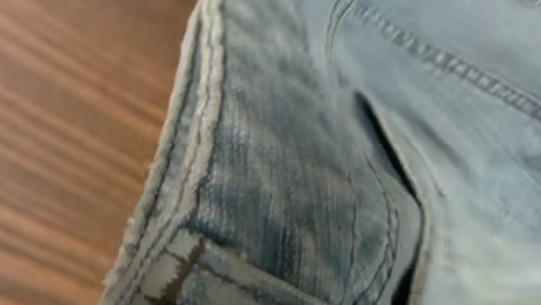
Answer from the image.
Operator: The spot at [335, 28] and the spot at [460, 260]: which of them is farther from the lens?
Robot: spot at [460, 260]
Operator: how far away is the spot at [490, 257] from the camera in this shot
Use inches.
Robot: 12.0
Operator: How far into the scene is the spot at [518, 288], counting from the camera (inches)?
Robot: 12.5
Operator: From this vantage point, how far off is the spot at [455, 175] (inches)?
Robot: 11.2
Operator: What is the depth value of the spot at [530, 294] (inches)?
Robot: 12.7
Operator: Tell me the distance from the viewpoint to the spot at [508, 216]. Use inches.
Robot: 12.0
